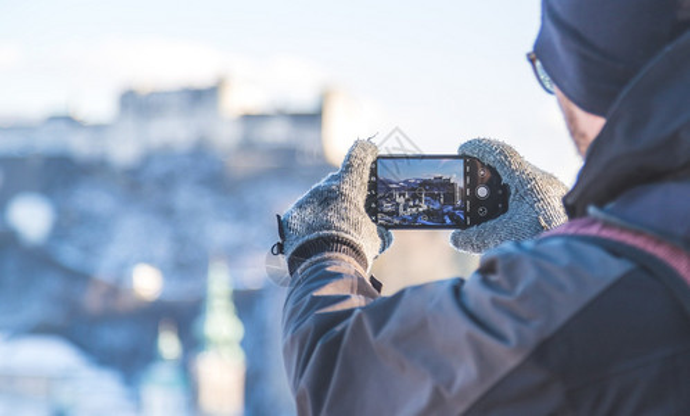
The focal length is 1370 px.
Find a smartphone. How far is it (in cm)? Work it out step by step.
Pixel: (434, 192)
Edge pixels: (369, 192), (509, 193)
Apparent span = sqrt((509 - 369)^2 + (193 - 192)^2) = 140 px
Physical span ≈ 15.0 cm
Distance from the camera = focal length * physical span / apparent span = 1370 * 15.0 / 140 = 146.8 cm
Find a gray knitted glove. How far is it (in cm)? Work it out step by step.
Pixel: (335, 215)
Edge pixels: (291, 273), (377, 149)
Apparent span = sqrt((377 - 291)^2 + (273 - 149)^2) = 151 px
Physical span ≈ 15.6 cm
Distance from the camera = focal length * physical span / apparent span = 1370 * 15.6 / 151 = 141.5 cm
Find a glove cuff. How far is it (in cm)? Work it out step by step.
Pixel: (323, 248)
Edge pixels: (290, 255), (358, 248)
Apparent span = sqrt((358 - 290)^2 + (255 - 248)^2) = 68 px
Physical span ≈ 6.9 cm
Distance from the camera = focal length * physical span / apparent span = 1370 * 6.9 / 68 = 139.0 cm
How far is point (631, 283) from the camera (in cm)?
106.5
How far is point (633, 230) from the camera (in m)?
1.075
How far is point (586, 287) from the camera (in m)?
1.072
